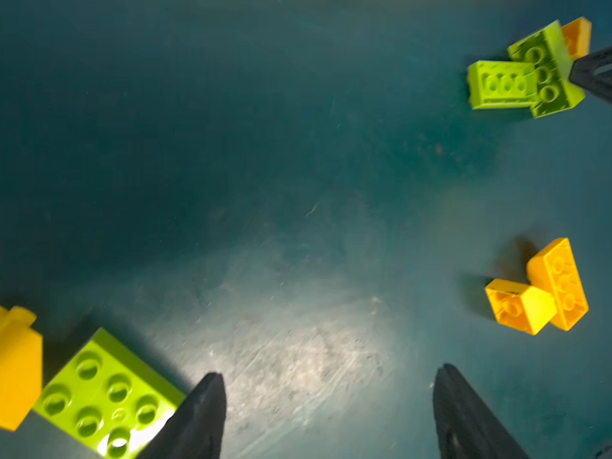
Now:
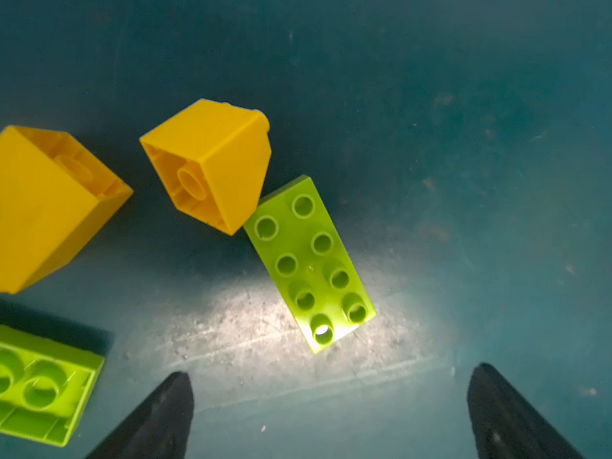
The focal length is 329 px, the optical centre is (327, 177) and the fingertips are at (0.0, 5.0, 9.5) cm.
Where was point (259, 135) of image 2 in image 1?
[19, 332]
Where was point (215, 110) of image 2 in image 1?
out of view
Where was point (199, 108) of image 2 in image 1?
out of view
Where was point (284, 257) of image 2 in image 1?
[83, 422]
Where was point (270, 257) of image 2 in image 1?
[69, 427]
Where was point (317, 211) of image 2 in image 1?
[104, 368]
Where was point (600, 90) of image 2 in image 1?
[351, 158]
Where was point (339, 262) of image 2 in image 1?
[145, 398]
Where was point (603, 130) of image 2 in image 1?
[365, 185]
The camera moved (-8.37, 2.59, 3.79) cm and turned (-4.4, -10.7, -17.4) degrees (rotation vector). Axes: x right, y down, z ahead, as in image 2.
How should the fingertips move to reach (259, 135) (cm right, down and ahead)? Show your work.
In image 1: (19, 332)
Lens distortion: small
Corrected for the turn = (19, 332) rotated by (4.4, 10.7, 17.4) degrees = (100, 209)
Disparity in x = 100 - 259 = -159 px
Pixels from centre = 100 - 327 = -227 px
Depth = (focal length * move right - pixels from centre * move ahead) / disparity = (329 * (-8.37) - (-227) * 3.79) / (-159) = (-2753.73 - (-860.33)) / (-159) = -1893.4 / (-159) = 11.9 cm
Right of the camera = (x - centre x) * depth / focal length = (259 - 327) * 11.9 / 329 = -2.5 cm
Down from the camera = (y - centre y) * depth / focal length = (135 - 177) * 11.9 / 329 = -1.5 cm
Offset = (right, down, depth) - fingertips = (-2.5, -1.5, 11.9) - (0.0, 5.0, 9.5) = (-2.5, -6.5, 2.4) cm
Between the fingers? no
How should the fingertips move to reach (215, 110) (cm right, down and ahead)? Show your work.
In image 1: out of view, so can't triangulate
Estimated depth ≈ 11.9 cm
Right of the camera = (x - centre x) * depth / focal length = (215 - 327) * 11.9 / 329 = -4.1 cm
Down from the camera = (y - centre y) * depth / focal length = (110 - 177) * 11.9 / 329 = -2.4 cm
Offset = (right, down, depth) - fingertips = (-4.1, -2.4, 11.9) - (0.0, 5.0, 9.5) = (-4.1, -7.4, 2.4) cm
Between the fingers? no
